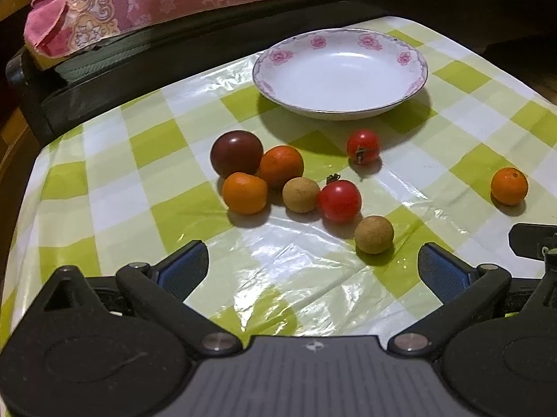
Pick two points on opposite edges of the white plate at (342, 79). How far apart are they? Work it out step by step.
Physical span ≈ 17.7 cm
Edges: (251, 74), (428, 74)
Span in pixels = 428 - 251 = 177 px
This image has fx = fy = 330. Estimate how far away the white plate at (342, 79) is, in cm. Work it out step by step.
Depth = focal length * physical span / span in pixels = 330 * 17.7 / 177 = 33.0 cm
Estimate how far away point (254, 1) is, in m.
0.379
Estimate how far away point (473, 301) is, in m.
0.072
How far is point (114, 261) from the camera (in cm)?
20.3
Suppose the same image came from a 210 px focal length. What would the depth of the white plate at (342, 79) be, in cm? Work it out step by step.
Depth = focal length * physical span / span in pixels = 210 * 17.7 / 177 = 21.0 cm
